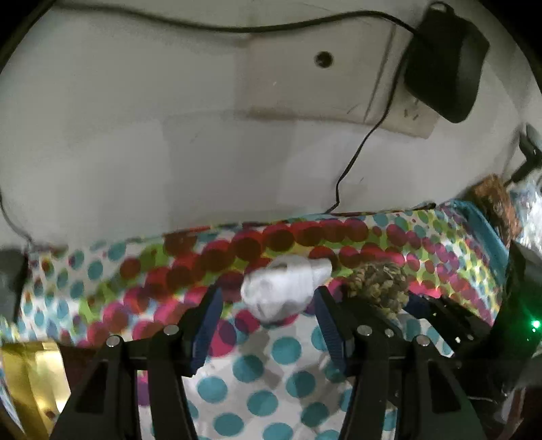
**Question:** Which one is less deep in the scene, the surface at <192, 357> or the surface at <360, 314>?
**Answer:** surface at <192, 357>

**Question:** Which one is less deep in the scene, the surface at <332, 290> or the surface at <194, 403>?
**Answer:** surface at <194, 403>

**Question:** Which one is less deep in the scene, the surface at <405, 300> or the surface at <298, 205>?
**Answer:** surface at <405, 300>

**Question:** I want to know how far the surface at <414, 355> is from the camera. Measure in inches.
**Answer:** 2.1

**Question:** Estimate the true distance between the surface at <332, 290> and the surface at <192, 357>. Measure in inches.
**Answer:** 5.7

